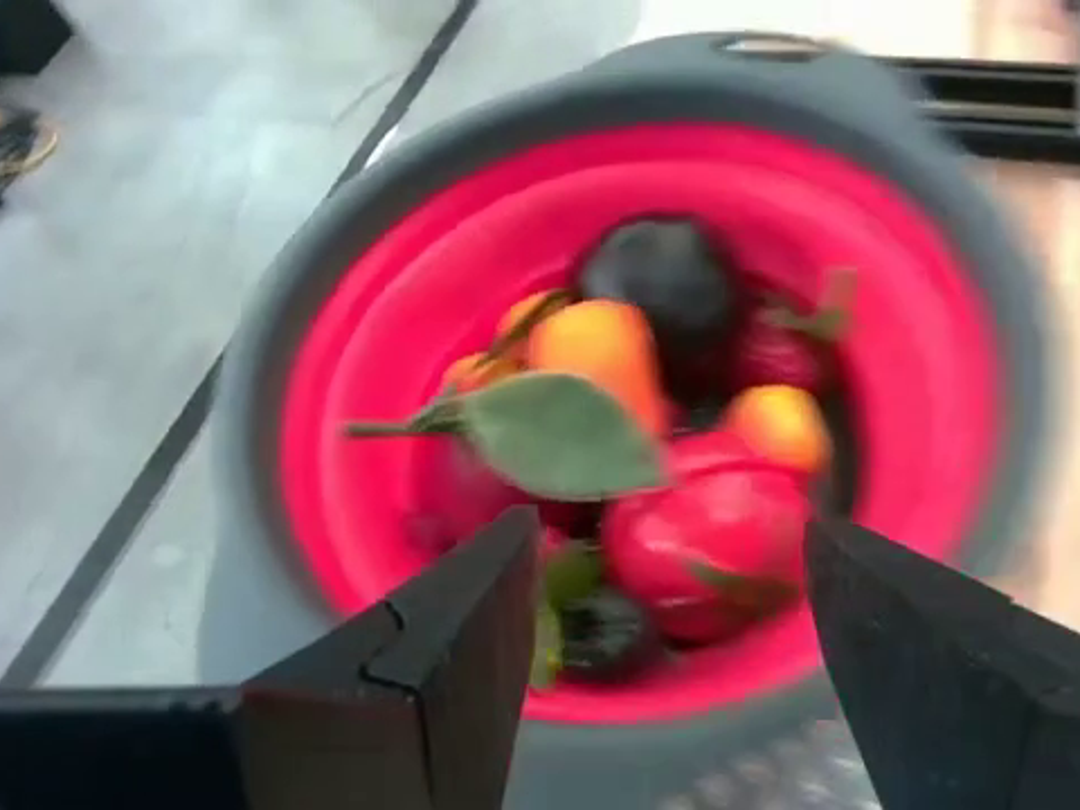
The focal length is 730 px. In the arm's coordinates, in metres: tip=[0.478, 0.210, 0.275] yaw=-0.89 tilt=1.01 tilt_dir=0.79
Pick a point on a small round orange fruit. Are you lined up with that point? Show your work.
Small round orange fruit: at (772, 412)
Spot straight below the gripper: (705, 666)
Offset right in the picture ≈ 0.024 m
Offset up in the picture ≈ 0.072 m
Picture right, in the arm's axes = (cos(yaw), sin(yaw)) = (cos(-0.89), sin(-0.89)) = (0.629, -0.777)
Picture up, in the arm's axes = (-sin(yaw), cos(yaw)) = (0.777, 0.629)
Move = offset right · picture right + offset up · picture up = 0.024 · (0.629, -0.777) + 0.072 · (0.777, 0.629) = (0.071, 0.027) m
New position = tip + move = (0.478, 0.210) + (0.071, 0.027) = (0.549, 0.237) m
Length of the move = √(0.071² + 0.027²) = 0.076 m
Lined up (within 0.02 m)? 0.076 ≥ 0.02, so no
